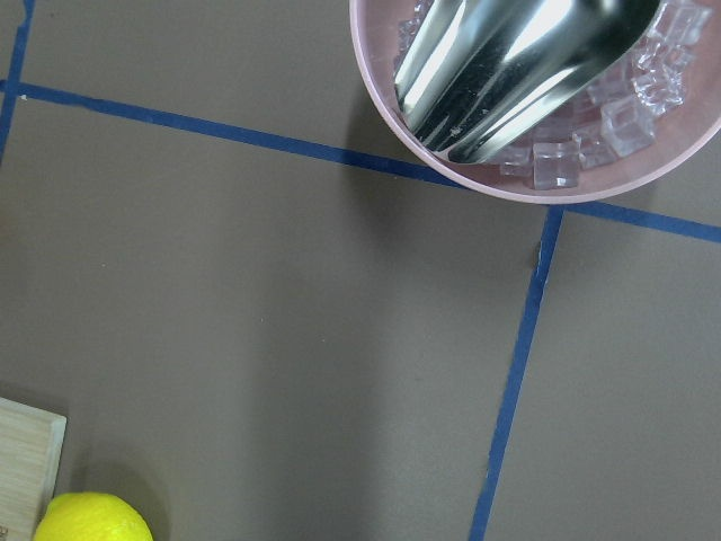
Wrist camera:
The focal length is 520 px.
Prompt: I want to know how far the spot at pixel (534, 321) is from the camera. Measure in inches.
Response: Around 13.8 inches

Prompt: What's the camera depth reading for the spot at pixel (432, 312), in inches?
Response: Around 14.1 inches

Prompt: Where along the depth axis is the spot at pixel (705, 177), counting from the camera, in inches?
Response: Around 13.3 inches

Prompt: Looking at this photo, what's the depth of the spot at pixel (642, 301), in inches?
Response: Around 13.5 inches

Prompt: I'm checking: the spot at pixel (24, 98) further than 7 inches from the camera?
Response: Yes

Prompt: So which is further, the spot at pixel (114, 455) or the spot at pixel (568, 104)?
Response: The spot at pixel (114, 455)

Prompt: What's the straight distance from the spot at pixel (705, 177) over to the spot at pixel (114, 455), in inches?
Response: Around 18.0 inches

